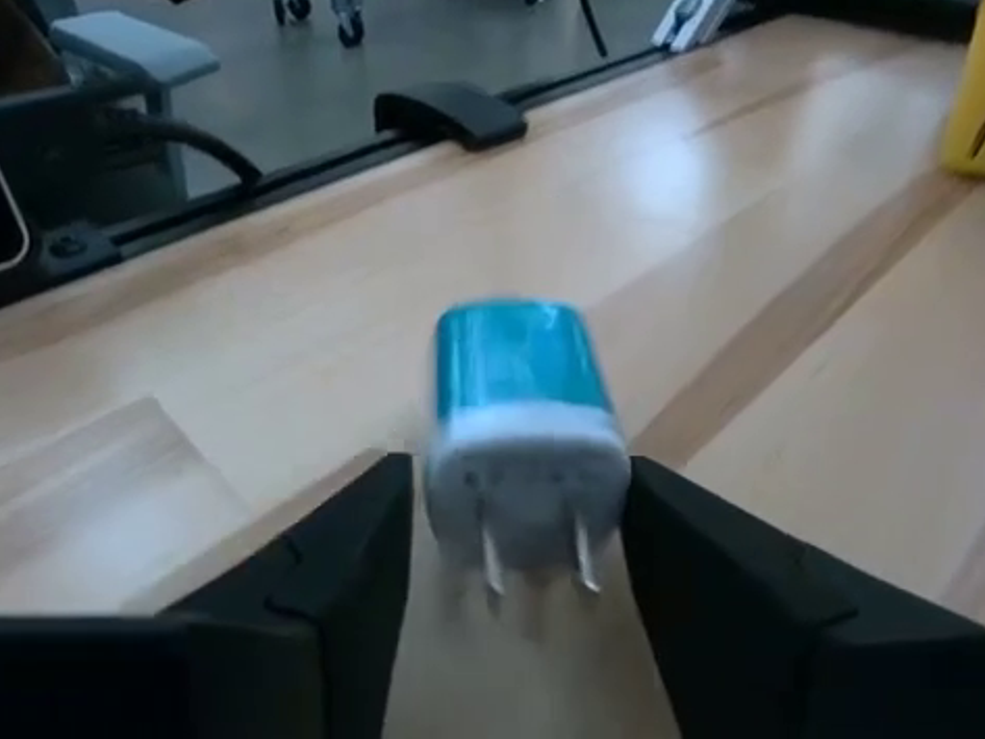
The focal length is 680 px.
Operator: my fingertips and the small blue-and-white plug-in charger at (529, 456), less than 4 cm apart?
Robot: Yep
